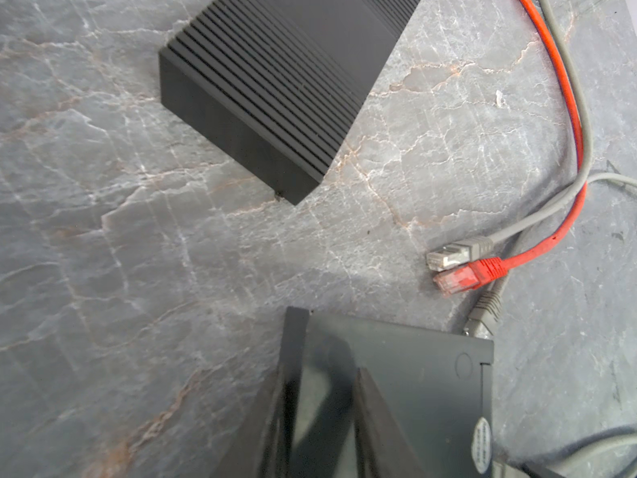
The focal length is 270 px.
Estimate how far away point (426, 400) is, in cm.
10.7
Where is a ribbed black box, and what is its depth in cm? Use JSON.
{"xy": [272, 65], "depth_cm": 10.2}
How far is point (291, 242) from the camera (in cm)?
12.4
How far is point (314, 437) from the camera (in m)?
0.084
